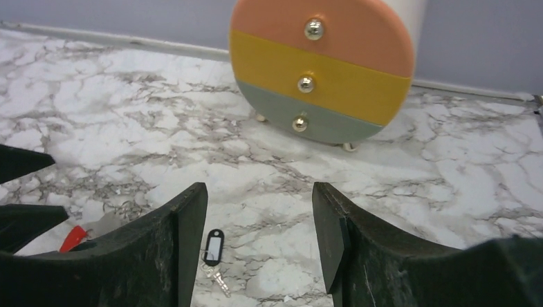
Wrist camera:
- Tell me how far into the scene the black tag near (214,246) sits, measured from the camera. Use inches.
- 15.4 inches
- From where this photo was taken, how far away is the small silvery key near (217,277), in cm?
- 37.2 centimetres
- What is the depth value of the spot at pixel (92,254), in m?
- 0.062 metres
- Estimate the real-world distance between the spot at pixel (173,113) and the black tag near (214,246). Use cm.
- 24.6 centimetres
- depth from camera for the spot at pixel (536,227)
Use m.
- 0.406 metres
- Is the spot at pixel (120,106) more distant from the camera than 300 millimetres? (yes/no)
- Yes
